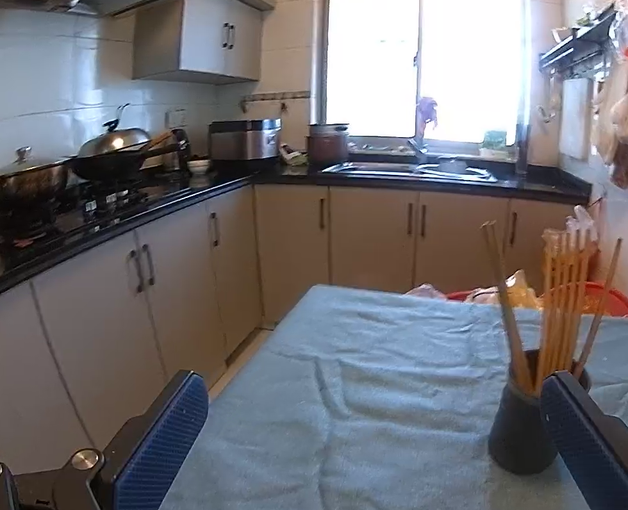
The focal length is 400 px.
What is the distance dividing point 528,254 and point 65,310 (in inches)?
63.79

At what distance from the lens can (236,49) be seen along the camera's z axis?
1.85 m

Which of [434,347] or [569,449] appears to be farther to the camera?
[434,347]

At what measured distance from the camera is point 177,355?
130.9 cm

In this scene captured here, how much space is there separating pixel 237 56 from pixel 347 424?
6.455 ft

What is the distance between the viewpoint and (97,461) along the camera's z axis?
0.231 ft

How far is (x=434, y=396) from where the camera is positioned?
0.42 m

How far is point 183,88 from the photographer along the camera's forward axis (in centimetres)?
193.3

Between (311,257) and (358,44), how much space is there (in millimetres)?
1263

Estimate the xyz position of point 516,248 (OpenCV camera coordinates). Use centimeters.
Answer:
(81.9, -2.7, 144.9)

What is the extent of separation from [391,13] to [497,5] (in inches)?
23.70

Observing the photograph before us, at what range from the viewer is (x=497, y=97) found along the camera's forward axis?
1840 mm

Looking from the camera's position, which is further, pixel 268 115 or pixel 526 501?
pixel 268 115

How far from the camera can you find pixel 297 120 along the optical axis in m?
2.15

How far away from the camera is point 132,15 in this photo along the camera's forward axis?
1.44 meters

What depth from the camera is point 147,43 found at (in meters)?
1.48

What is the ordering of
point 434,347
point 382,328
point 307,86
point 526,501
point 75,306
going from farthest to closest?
1. point 307,86
2. point 75,306
3. point 382,328
4. point 434,347
5. point 526,501

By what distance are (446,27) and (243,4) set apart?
1.11 meters

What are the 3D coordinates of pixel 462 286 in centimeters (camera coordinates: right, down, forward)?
(62.8, 13.5, 157.9)

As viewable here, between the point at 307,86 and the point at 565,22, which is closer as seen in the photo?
the point at 565,22

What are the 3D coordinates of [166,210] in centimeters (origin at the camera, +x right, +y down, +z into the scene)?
(-47.6, -14.1, 120.0)

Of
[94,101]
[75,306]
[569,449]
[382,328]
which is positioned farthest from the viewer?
[94,101]

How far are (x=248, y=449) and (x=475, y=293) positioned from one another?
0.82 metres
